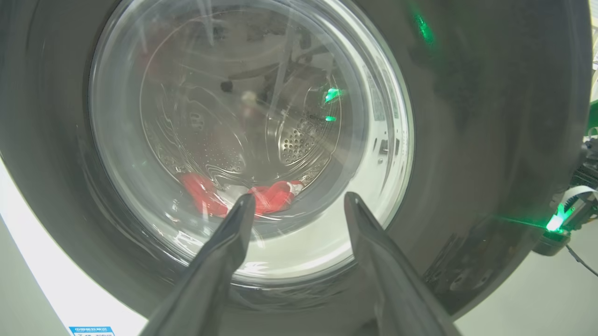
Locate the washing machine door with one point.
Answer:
(490,140)

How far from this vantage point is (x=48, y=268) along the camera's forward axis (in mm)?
292

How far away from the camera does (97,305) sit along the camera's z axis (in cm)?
33.6

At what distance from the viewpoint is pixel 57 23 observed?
0.17 m

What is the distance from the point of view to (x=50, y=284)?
0.30 meters
